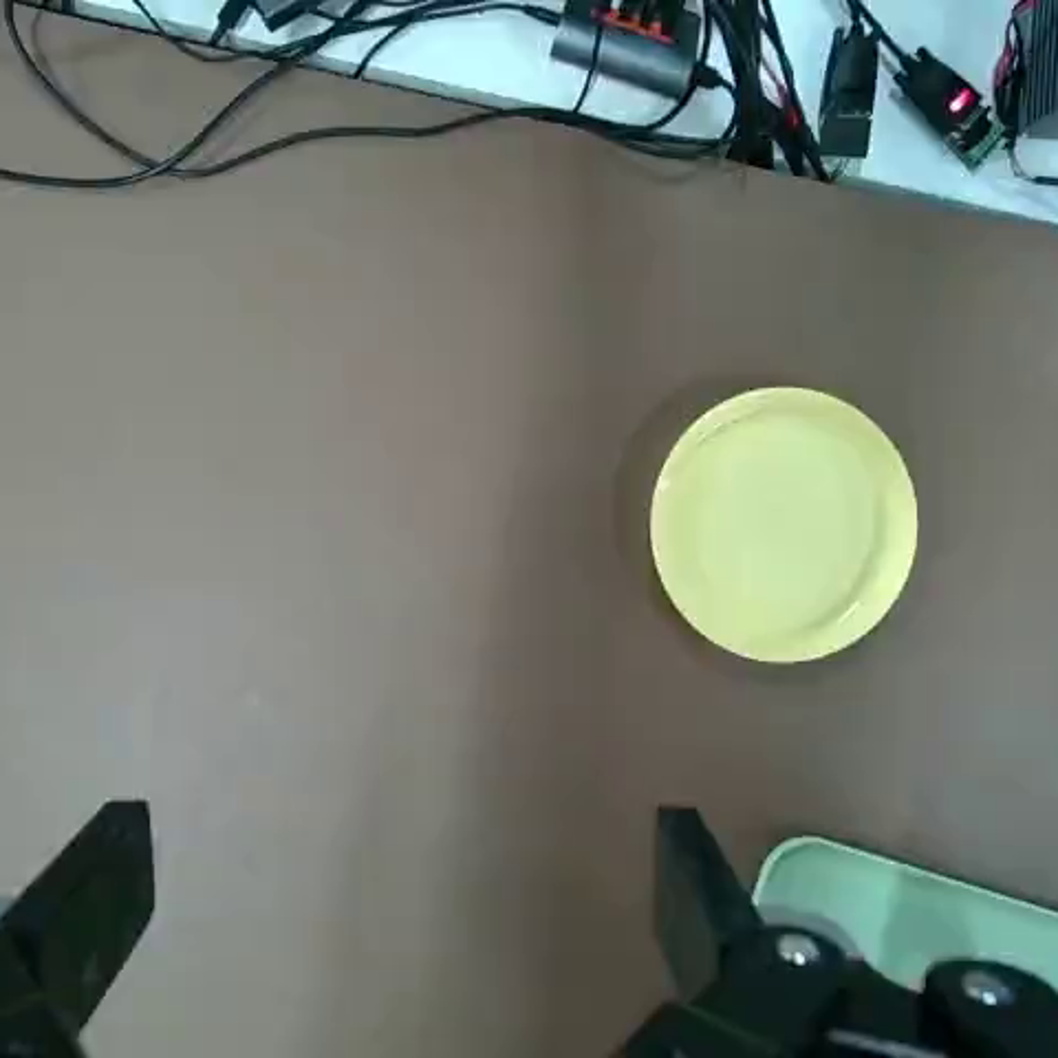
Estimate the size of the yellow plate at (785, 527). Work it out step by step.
Actual size ≈ 18.6 cm
Opposite edges: (783, 389), (783, 662)
Apparent size = 662 − 389 = 273 px
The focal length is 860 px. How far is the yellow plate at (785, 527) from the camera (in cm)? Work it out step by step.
Distance from the camera = focal length × actual size / apparent size = 860 × 18.6 / 273 = 58.6 cm
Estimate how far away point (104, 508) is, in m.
0.568
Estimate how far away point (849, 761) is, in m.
0.596
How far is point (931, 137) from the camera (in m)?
0.610
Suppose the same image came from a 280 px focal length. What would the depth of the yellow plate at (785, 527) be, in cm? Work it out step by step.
Distance from the camera = focal length × actual size / apparent size = 280 × 18.6 / 273 = 19.1 cm
